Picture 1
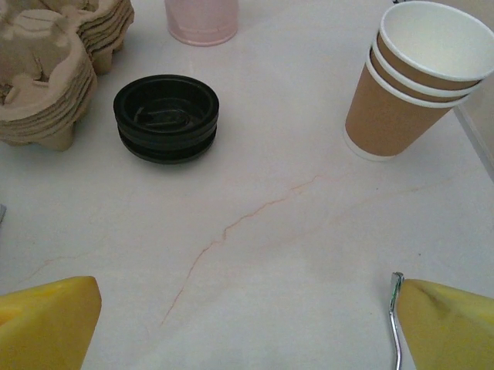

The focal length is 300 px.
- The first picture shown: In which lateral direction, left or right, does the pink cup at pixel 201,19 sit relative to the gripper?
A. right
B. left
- B. left
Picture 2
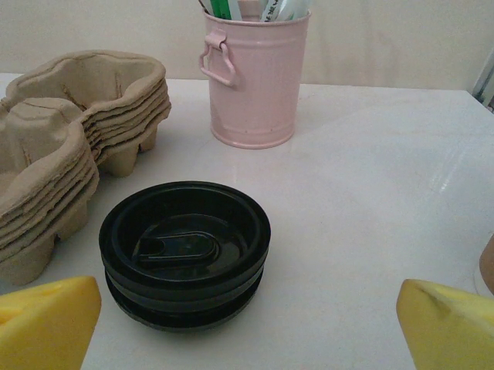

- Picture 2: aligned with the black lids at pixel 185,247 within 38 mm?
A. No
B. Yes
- A. No
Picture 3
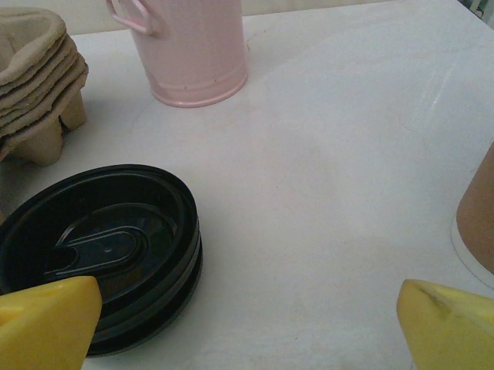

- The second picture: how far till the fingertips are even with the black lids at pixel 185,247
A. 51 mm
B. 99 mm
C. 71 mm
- C. 71 mm
